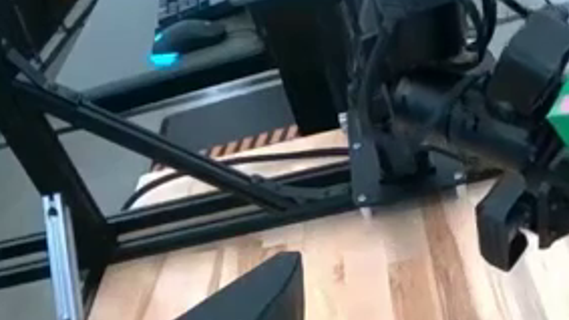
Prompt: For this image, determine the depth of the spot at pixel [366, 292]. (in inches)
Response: 24.5 in

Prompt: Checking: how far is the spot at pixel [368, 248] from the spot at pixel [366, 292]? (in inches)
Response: 2.5 in

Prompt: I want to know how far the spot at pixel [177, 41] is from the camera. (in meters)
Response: 1.096 m

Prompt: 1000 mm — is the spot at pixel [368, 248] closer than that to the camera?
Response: yes

